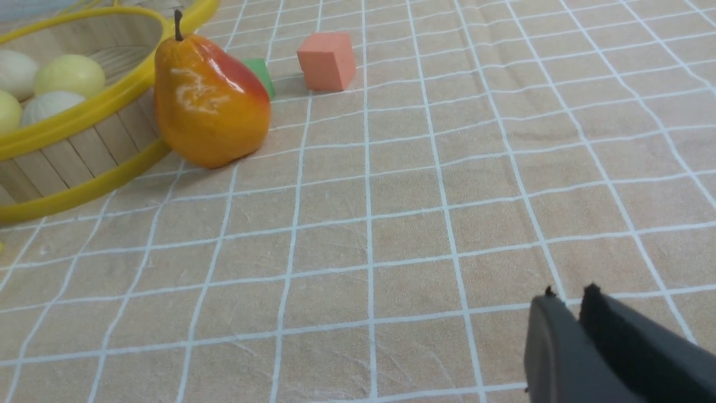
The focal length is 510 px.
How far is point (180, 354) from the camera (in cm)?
27.0
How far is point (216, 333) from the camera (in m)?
0.276
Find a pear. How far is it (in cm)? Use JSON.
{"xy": [209, 106], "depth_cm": 34.9}
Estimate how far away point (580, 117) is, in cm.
35.8
